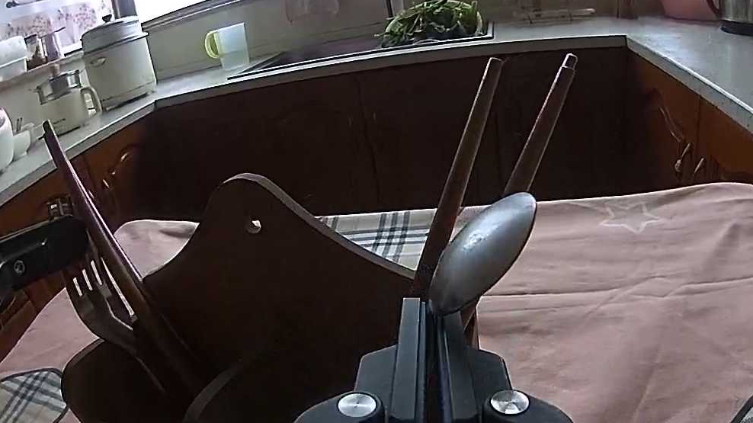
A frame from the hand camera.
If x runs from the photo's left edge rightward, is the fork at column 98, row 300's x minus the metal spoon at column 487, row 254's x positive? No
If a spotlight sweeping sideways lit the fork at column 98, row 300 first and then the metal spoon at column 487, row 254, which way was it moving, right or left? Right
